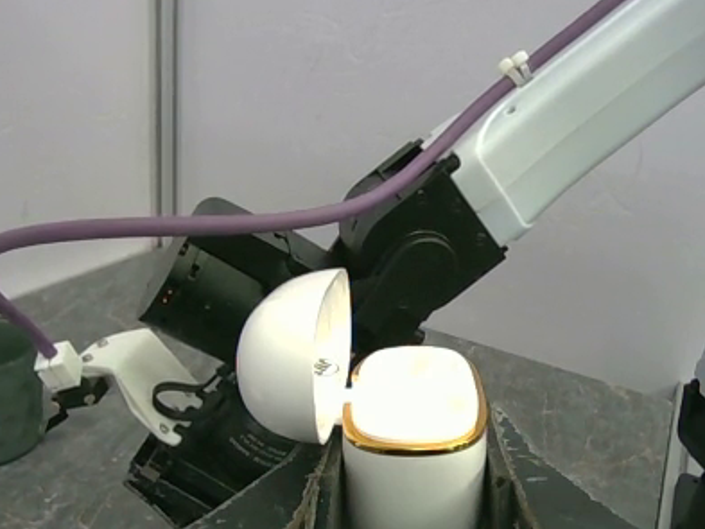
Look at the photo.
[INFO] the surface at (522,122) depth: 32 cm
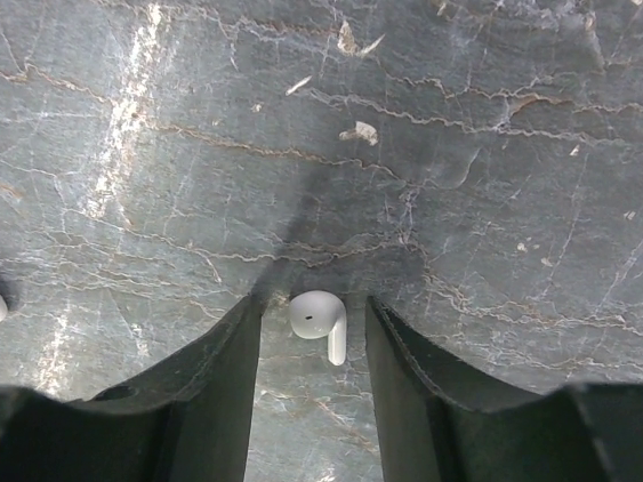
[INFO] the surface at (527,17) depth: 12 cm
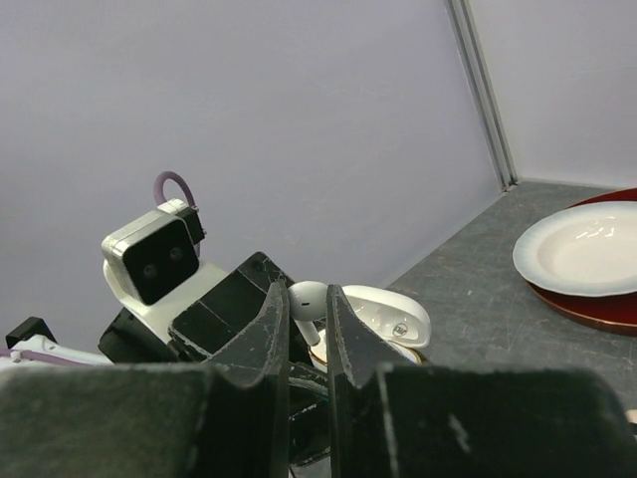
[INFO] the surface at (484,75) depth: 79 cm
